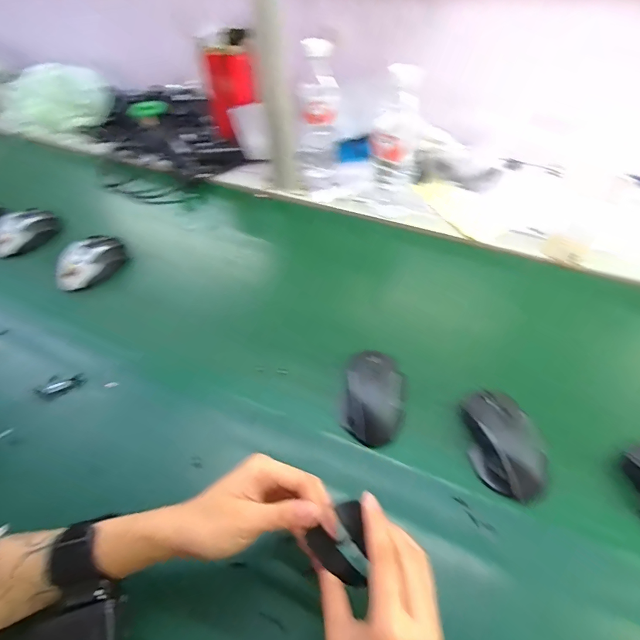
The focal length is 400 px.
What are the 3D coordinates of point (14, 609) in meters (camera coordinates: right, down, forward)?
(-0.230, 0.218, 0.300)

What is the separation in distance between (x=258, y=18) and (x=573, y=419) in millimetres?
871

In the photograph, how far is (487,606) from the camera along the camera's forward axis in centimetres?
35.3

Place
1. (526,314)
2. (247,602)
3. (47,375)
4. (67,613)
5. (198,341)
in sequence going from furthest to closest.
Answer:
(526,314)
(198,341)
(47,375)
(247,602)
(67,613)

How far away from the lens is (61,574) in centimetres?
30.2

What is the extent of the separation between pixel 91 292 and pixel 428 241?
2.164 ft

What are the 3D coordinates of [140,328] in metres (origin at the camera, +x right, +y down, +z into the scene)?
(-0.283, 0.013, 0.629)

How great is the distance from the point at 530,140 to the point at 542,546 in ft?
2.56

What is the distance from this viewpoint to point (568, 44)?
0.73m

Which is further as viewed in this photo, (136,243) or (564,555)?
(136,243)

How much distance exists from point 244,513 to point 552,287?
0.76 metres

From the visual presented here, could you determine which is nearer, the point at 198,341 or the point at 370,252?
the point at 198,341

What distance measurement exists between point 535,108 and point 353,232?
1.427 ft

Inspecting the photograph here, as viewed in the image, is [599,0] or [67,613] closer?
[67,613]

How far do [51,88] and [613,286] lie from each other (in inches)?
55.06

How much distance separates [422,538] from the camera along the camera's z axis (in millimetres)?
378

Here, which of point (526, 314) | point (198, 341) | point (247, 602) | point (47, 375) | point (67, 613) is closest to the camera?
point (67, 613)

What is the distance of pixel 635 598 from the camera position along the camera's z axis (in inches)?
13.68

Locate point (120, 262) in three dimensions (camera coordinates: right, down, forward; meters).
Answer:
(-0.325, -0.094, 0.649)

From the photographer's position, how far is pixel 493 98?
805 mm

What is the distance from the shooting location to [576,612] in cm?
34.2

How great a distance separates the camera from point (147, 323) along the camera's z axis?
0.64 m

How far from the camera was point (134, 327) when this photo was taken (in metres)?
0.62
